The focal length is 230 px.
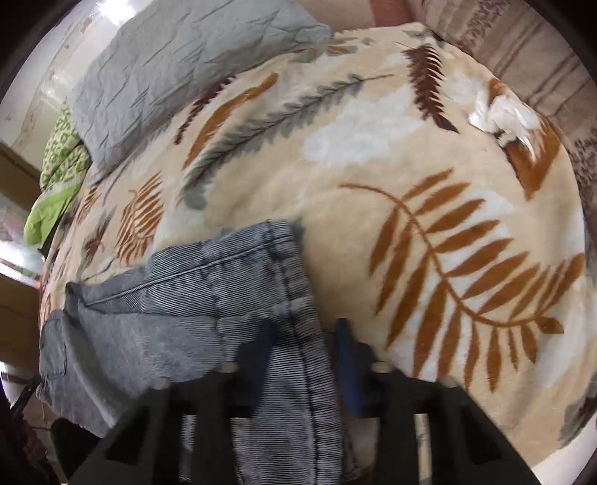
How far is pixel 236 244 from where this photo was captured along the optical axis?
13.9cm

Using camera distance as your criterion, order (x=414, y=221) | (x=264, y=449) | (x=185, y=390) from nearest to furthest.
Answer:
(x=185, y=390) → (x=264, y=449) → (x=414, y=221)

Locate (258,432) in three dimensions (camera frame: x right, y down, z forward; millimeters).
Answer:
(-24, 92, 98)

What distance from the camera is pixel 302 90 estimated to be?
0.735 feet

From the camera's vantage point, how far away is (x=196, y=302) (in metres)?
0.141

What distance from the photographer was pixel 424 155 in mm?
144

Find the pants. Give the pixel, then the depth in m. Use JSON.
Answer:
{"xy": [208, 298], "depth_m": 0.140}

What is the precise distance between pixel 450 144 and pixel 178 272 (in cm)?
23.2

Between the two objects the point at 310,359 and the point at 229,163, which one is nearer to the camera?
the point at 310,359

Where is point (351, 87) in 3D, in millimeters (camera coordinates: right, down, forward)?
(56, -199, 199)

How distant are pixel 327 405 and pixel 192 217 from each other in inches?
6.15

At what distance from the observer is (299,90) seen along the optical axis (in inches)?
8.88

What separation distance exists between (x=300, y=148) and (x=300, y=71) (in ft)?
0.577

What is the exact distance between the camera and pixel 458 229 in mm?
120

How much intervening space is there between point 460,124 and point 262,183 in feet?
0.629

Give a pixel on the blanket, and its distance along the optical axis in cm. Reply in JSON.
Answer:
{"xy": [374, 131], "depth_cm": 16.7}

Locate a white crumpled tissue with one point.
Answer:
(500,119)

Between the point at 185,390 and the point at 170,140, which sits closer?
the point at 185,390

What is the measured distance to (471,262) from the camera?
4.38 inches

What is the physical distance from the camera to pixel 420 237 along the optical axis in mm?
128
